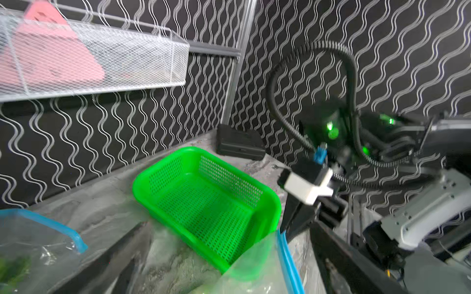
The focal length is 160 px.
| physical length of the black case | 23 centimetres |
